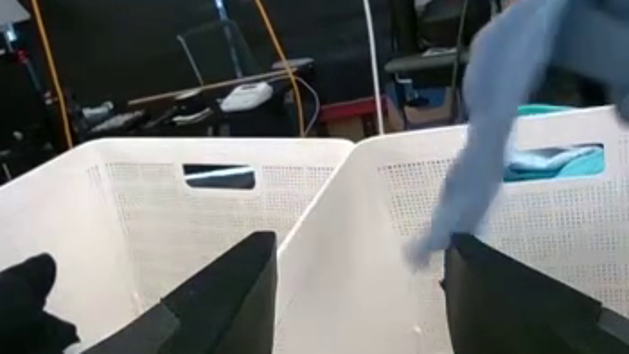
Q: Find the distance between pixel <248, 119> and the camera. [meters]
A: Estimated at 2.162 m.
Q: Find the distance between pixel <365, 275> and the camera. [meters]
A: Estimated at 0.457 m.
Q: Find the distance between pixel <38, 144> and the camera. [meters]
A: Estimated at 2.349 m.
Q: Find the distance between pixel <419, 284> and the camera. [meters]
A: Estimated at 0.542 m.
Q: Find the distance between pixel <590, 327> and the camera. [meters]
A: Estimated at 0.069 m.
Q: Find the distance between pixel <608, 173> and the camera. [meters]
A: Estimated at 0.449 m.
